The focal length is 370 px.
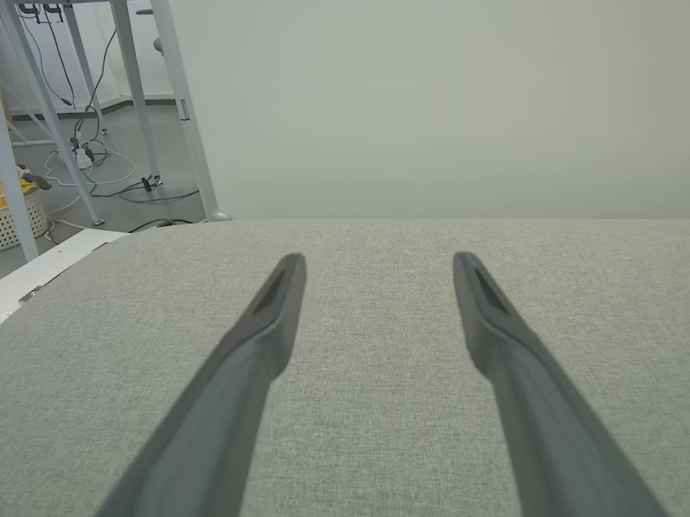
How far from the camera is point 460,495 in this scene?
18.6cm

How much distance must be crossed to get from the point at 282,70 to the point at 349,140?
151mm

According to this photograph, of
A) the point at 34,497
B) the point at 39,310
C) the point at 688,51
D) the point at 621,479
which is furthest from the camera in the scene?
the point at 688,51

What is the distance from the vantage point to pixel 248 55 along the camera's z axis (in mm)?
569

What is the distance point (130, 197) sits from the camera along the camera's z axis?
4.921 ft

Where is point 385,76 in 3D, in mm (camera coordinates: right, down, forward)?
(64, -283, 555)

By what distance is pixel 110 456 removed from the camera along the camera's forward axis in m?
0.218

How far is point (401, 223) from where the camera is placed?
43.6 cm

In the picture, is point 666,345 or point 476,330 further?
point 666,345

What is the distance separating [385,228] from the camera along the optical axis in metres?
0.422

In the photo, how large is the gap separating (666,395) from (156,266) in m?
0.430

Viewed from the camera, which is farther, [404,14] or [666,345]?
[404,14]

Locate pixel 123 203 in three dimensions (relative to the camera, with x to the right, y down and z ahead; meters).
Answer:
(-0.862, -0.219, 1.468)

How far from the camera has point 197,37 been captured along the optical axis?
56.6 cm

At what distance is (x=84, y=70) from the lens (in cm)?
210.1

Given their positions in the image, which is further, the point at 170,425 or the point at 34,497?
the point at 34,497

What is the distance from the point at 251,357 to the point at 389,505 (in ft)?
0.519

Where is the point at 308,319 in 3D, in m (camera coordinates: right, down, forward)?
(-0.027, 0.047, 0.291)

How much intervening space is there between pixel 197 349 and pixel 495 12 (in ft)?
1.843

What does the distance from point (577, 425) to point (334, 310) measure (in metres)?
0.244

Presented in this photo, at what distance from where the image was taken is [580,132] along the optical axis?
56.0 centimetres

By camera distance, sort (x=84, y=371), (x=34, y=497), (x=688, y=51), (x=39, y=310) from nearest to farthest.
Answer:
(x=34, y=497), (x=84, y=371), (x=39, y=310), (x=688, y=51)

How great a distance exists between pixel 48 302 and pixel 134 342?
0.463ft
